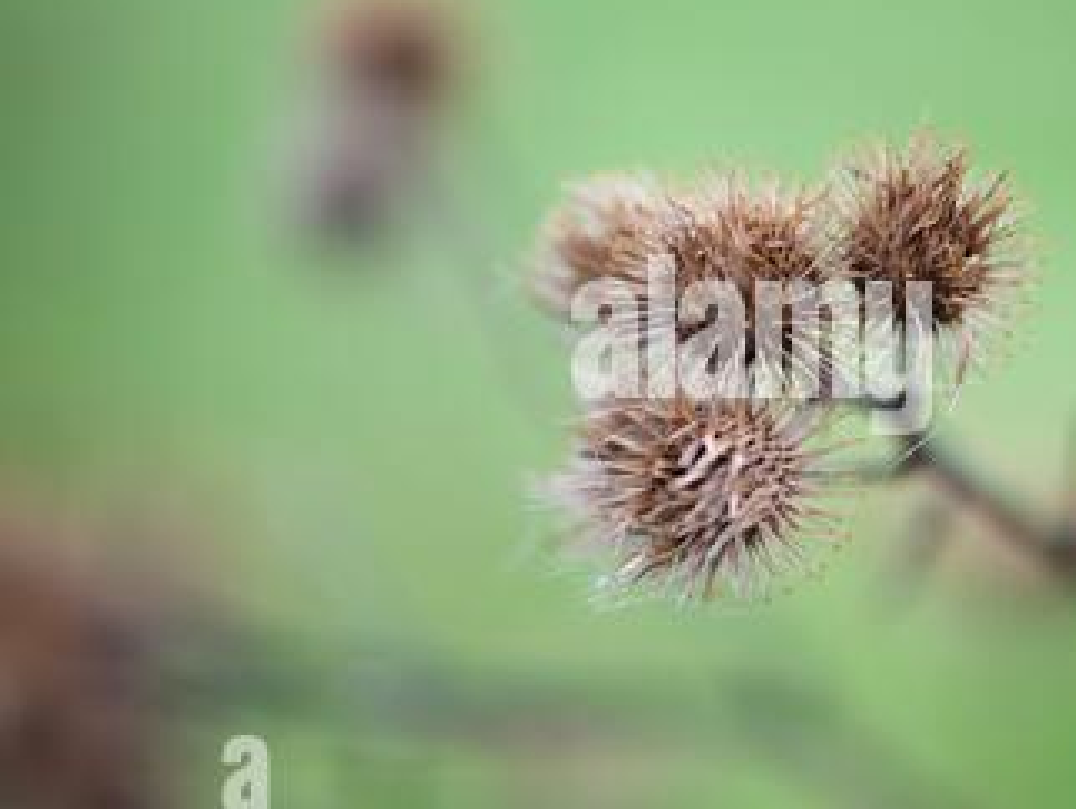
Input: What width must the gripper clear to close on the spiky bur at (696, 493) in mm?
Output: 23
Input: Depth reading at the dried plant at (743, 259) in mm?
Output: 230
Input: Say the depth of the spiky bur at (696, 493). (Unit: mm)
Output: 230
